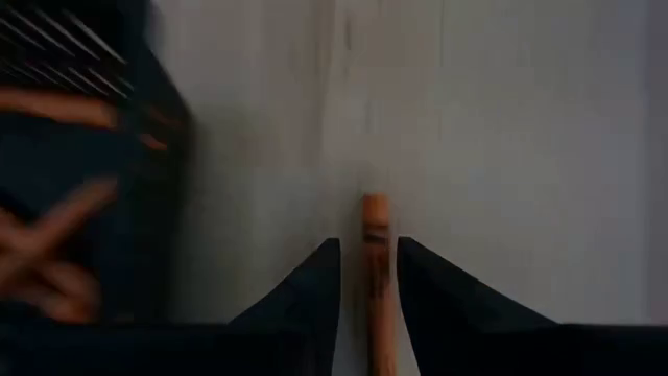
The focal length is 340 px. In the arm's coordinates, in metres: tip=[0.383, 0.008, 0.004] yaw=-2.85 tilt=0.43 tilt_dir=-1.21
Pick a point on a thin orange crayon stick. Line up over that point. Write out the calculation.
Thin orange crayon stick: at (376, 262)
Going straight down, the gripper lands at: (370, 247)
Gap right in the picture ≈ 0.002 m
Gap up in the picture ≈ -0.005 m
Picture right, in the arm's axes = (cos(yaw), sin(yaw)) = (cos(-2.85), sin(-2.85)) = (-0.958, -0.287)
Picture up, in the arm's axes = (-sin(yaw), cos(yaw)) = (0.287, -0.958)
Move = gap right · picture right + gap up · picture up = 0.002 · (-0.958, -0.287) + (-0.005) · (0.287, -0.958) = (-0.003, 0.004) m
New position = tip + move = (0.383, 0.008) + (-0.003, 0.004) = (0.380, 0.012) m
Length of the move = √((-0.003)² + 0.004²) = 0.005 m
Lined up before the move (within 0.02 m)? 0.005 < 0.02, so yes
